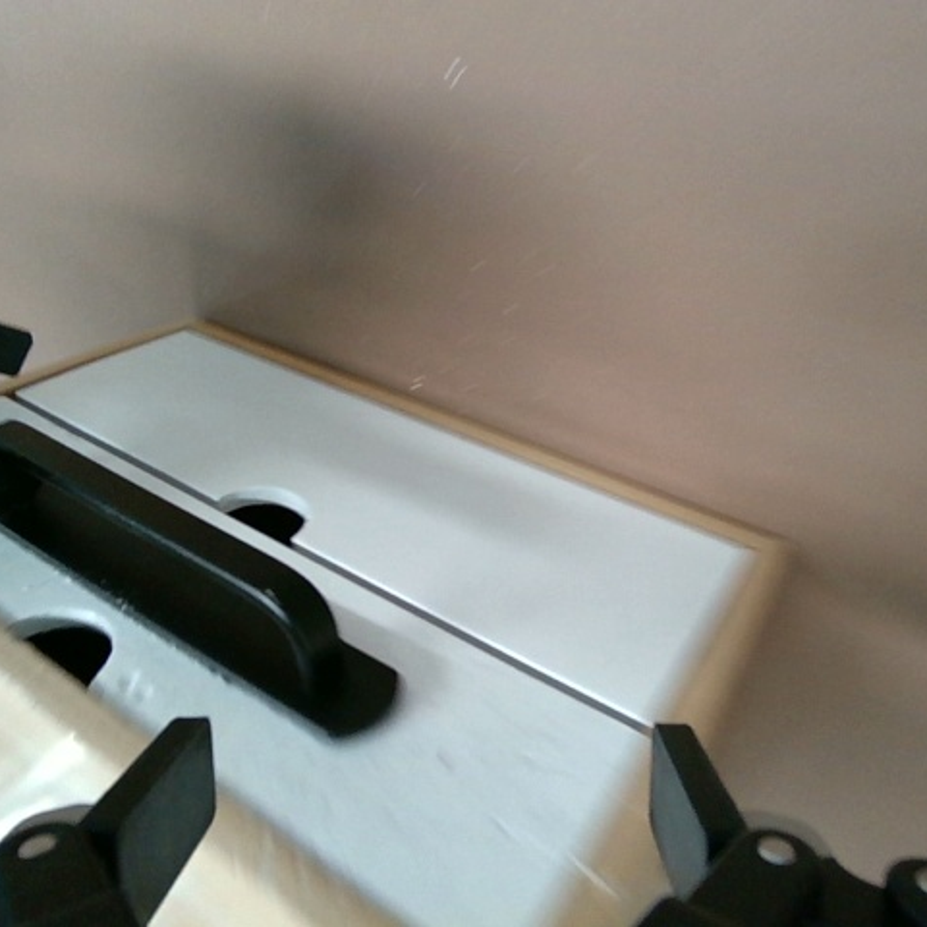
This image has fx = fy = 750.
Operator: Describe the move, relative to the hand, that would put the fingertips at the handle at column 172, row 562.
Options: right 8 cm, then down 2 cm, then forward 6 cm | left 8 cm, then up 2 cm, then forward 6 cm | left 8 cm, then down 2 cm, then forward 6 cm | right 8 cm, then up 2 cm, then forward 6 cm
Robot: left 8 cm, then up 2 cm, then forward 6 cm
